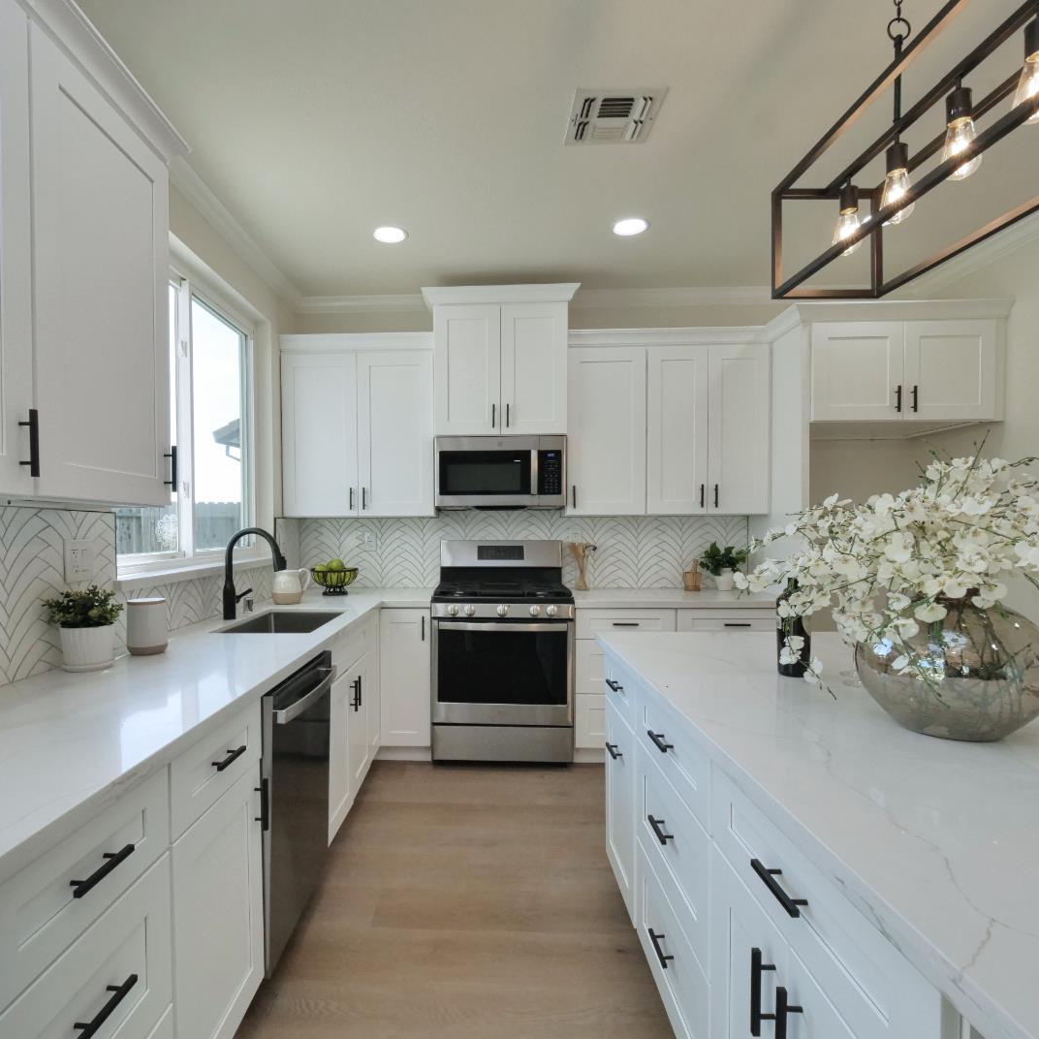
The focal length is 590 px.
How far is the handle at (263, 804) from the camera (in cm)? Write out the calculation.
Endpoints: (262, 777), (264, 831)
Actual size: about 13.9 cm
Size in pixels = sqrt((264 - 262)^2 + (831 - 777)^2) = 54 px
Depth = focal length * actual size / size in pixels = 590 * 13.9 / 54 = 151.9 cm
